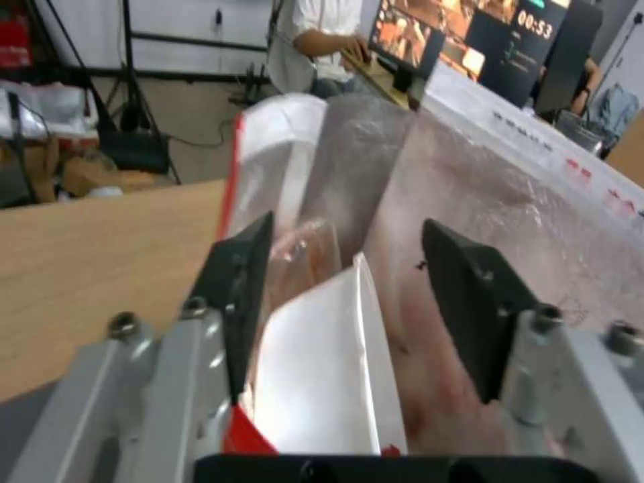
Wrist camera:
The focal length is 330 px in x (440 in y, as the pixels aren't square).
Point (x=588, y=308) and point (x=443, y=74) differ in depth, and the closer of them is point (x=588, y=308).
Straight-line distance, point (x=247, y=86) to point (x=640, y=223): 113.8 in.
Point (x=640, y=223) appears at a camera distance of 9.7 in.
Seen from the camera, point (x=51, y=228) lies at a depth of 18.8 in.
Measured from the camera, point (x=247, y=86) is 110.7 in away.
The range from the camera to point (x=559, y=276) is 11.3 in.
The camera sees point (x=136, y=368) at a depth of 3.0 in.
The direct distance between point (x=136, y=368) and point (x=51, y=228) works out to 21.1 in.
